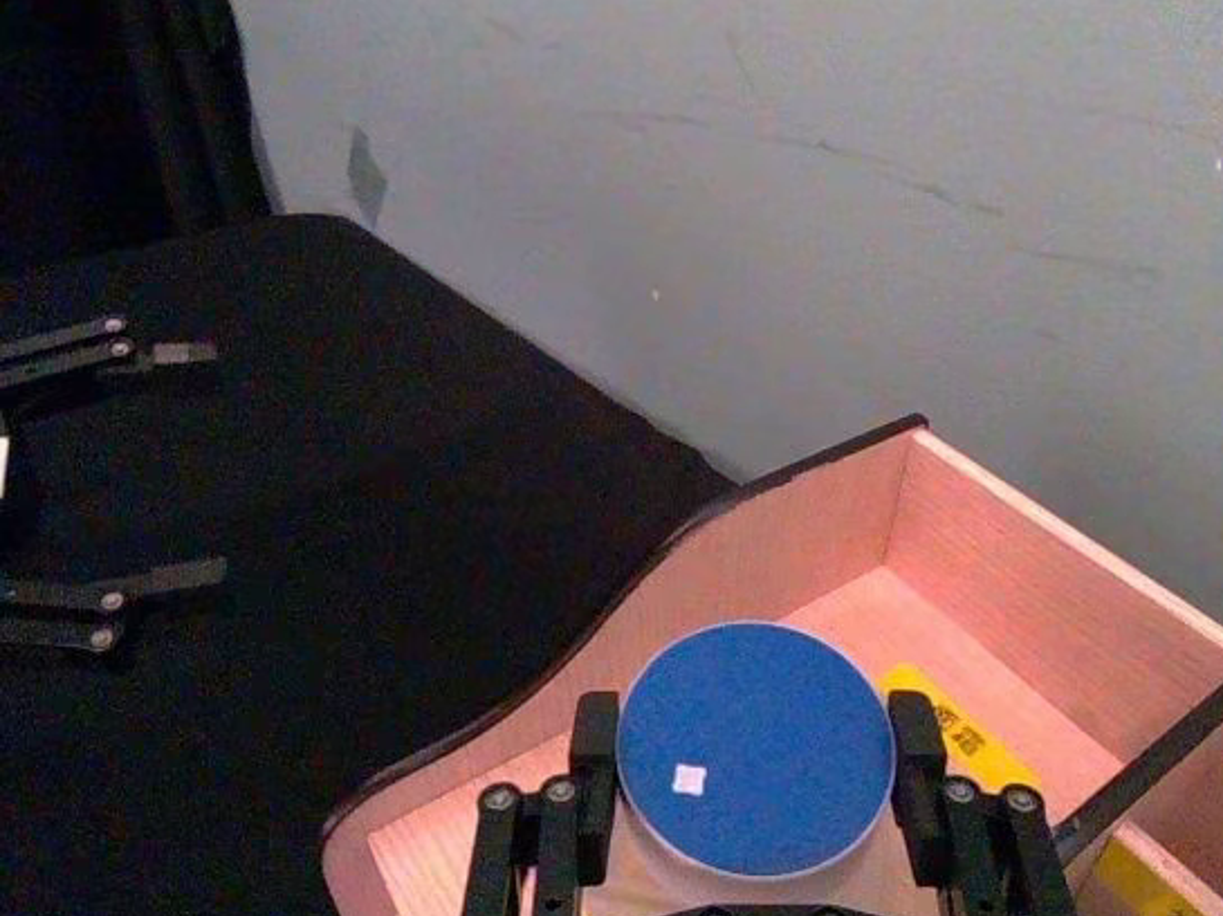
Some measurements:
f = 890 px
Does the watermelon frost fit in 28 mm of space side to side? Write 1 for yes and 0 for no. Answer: 0
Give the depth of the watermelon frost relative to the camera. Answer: 145 mm
